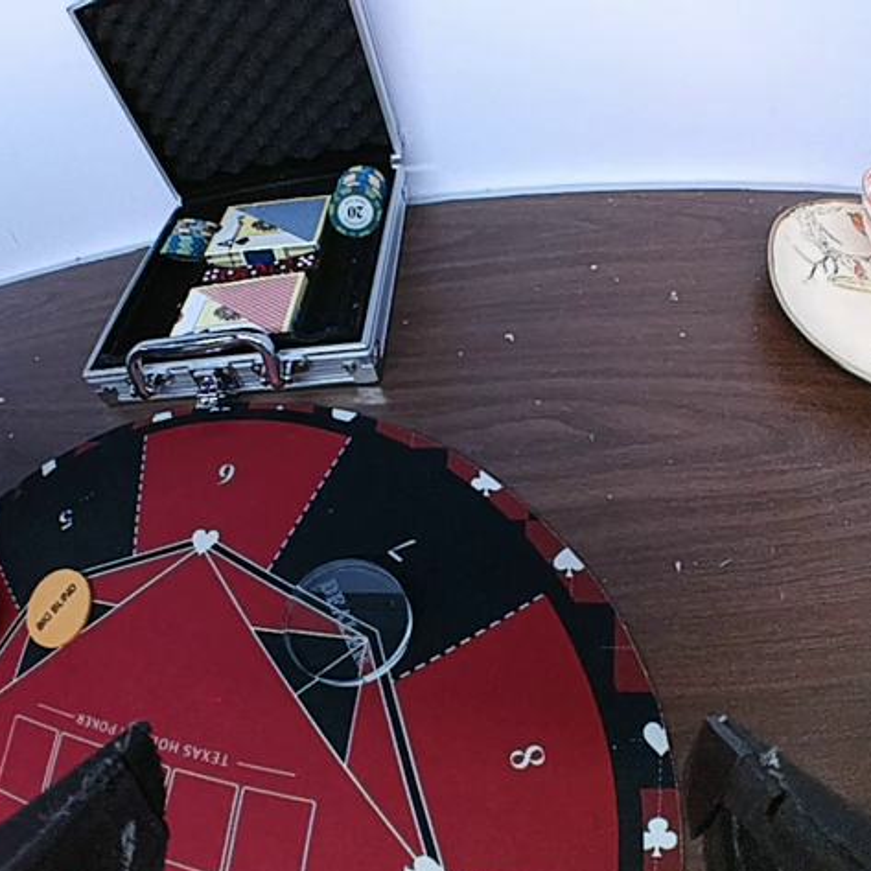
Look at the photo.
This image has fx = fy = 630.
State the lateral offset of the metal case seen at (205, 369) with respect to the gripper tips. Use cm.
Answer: left: 13.4
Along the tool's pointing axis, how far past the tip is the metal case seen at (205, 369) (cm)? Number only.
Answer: 28.5
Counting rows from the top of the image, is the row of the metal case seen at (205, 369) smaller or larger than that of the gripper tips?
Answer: smaller
